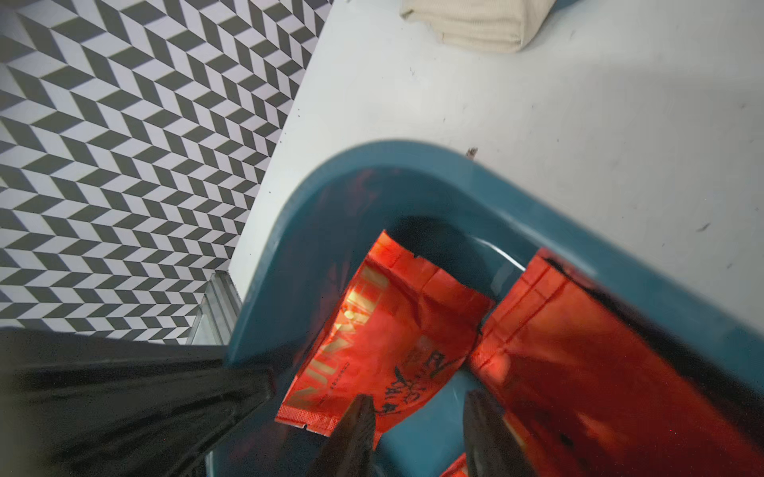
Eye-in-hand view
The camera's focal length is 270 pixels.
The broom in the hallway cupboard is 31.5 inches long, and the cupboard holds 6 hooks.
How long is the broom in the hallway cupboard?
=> The broom is 31.5 inches long.
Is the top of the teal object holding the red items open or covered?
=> Open
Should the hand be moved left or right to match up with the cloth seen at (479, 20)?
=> right
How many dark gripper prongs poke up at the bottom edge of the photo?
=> There are two dark prongs at the bottom edge.
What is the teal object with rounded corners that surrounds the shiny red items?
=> A bin
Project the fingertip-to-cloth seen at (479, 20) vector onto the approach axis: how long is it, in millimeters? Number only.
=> 176
